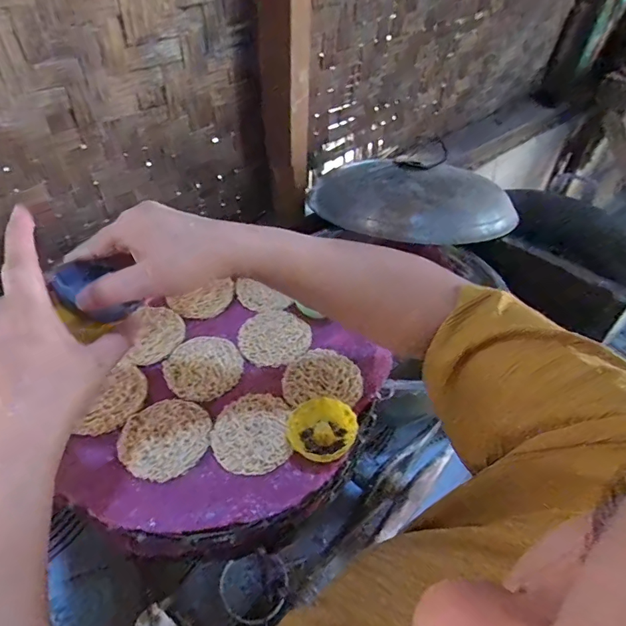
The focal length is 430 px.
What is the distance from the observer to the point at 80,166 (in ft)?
2.203

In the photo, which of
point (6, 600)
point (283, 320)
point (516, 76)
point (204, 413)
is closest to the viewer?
point (6, 600)

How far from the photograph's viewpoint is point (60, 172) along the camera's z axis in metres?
0.656

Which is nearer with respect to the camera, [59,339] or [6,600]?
[6,600]

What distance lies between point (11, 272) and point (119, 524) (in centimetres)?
21.2

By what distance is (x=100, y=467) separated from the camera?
0.382m

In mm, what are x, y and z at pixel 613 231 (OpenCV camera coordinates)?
(917, -248, 1326)

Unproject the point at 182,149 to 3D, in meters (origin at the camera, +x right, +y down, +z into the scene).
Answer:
(-0.233, -0.292, 0.774)

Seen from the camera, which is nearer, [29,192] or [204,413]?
[204,413]

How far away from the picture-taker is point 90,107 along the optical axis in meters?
0.629

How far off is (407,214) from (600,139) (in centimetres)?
125.3

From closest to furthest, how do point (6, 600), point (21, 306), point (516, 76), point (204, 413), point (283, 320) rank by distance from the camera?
1. point (6, 600)
2. point (21, 306)
3. point (204, 413)
4. point (283, 320)
5. point (516, 76)

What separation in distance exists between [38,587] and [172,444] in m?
0.171

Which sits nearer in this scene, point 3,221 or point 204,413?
point 204,413

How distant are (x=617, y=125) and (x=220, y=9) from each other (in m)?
1.386

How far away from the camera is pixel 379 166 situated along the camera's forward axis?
932mm

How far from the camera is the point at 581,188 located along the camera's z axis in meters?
1.307

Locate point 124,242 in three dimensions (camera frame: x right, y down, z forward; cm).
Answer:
(-13.2, -4.9, 30.3)

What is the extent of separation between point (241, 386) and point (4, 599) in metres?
0.260

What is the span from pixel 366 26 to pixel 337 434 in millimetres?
907

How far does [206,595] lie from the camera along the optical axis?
0.564m

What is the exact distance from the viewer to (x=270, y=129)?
81.9 centimetres

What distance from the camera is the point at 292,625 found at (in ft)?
1.157
